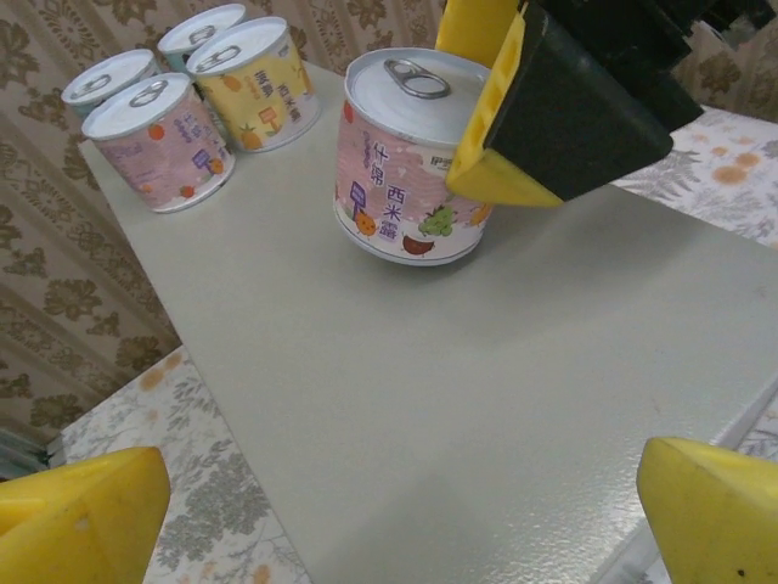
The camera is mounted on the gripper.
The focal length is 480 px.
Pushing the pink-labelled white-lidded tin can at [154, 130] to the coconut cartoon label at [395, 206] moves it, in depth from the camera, closer
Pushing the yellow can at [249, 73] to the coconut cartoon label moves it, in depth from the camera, closer
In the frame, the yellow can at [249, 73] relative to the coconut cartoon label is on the left.
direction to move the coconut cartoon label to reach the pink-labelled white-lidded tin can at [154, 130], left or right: left
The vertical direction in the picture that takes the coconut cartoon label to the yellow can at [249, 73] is up.
